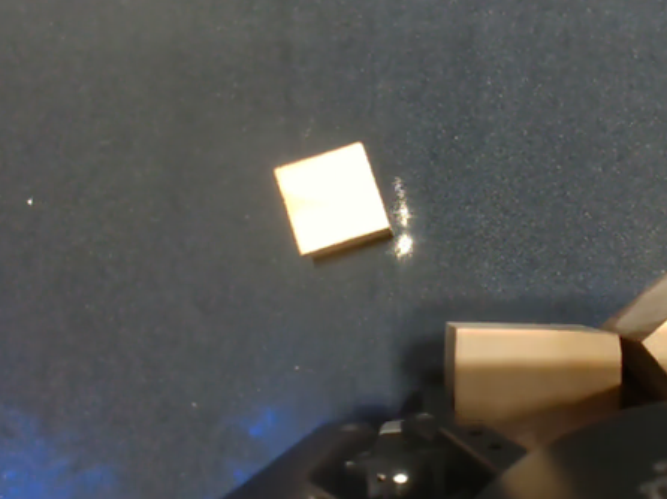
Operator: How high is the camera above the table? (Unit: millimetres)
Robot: 246
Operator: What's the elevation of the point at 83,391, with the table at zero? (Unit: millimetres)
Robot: 0
